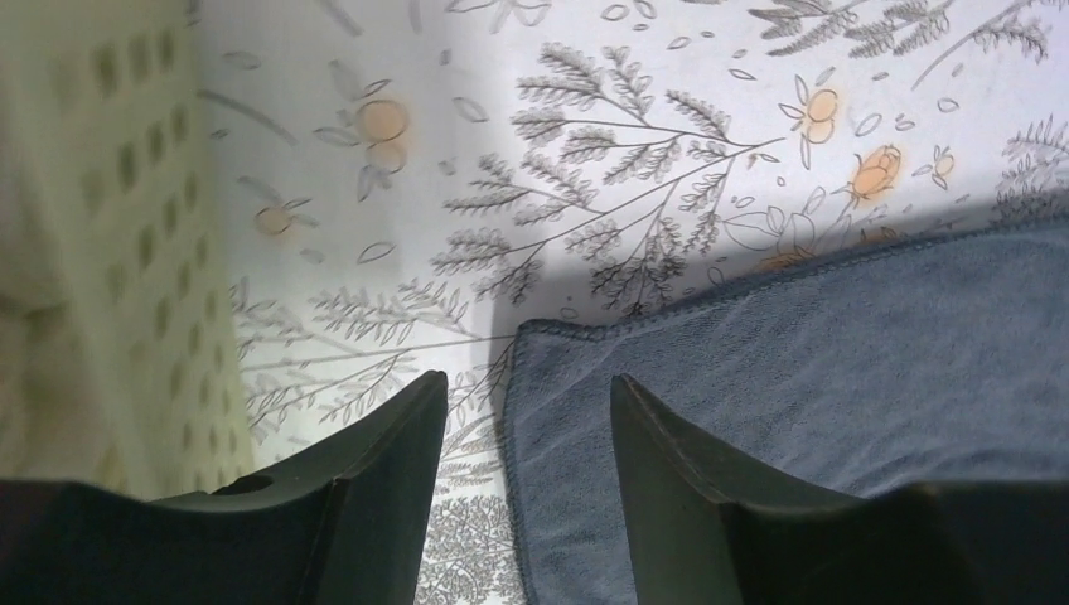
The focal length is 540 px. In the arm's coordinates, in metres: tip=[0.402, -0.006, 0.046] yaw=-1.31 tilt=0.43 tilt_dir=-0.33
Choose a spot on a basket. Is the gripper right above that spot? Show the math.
Basket: at (116, 270)
Spot straight below the gripper: (498, 305)
Error right in the picture ~ -0.075 m
Error up in the picture ~ 0.053 m
Picture right, in the arm's axes = (cos(yaw), sin(yaw)) = (cos(-1.31), sin(-1.31)) = (0.258, -0.966)
Picture up, in the arm's axes = (-sin(yaw), cos(yaw)) = (0.966, 0.258)
Move = error right * picture right + error up * picture up = -0.075 * (0.258, -0.966) + 0.053 * (0.966, 0.258) = (0.032, 0.086) m
New position = tip + move = (0.402, -0.006) + (0.032, 0.086) = (0.434, 0.080) m
Distance to move = sqrt(0.032**2 + 0.086**2) = 0.092 m
Lined up (within 0.02 m)? 0.092 >= 0.02, so no
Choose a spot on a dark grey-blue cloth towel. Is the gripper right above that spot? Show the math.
Dark grey-blue cloth towel: at (866, 364)
Spot straight below the gripper: (498, 305)
Error right in the picture ~ 0.170 m
Error up in the picture ~ -0.054 m
Picture right, in the arm's axes = (cos(yaw), sin(yaw)) = (cos(-1.31), sin(-1.31)) = (0.258, -0.966)
Picture up, in the arm's axes = (-sin(yaw), cos(yaw)) = (0.966, 0.258)
Move = error right * picture right + error up * picture up = 0.170 * (0.258, -0.966) + (-0.054) * (0.966, 0.258) = (-0.008, -0.178) m
New position = tip + move = (0.402, -0.006) + (-0.008, -0.178) = (0.394, -0.184) m
Distance to move = sqrt((-0.008)**2 + (-0.178)**2) = 0.178 m
Lined up (within 0.02 m)? 0.178 >= 0.02, so no
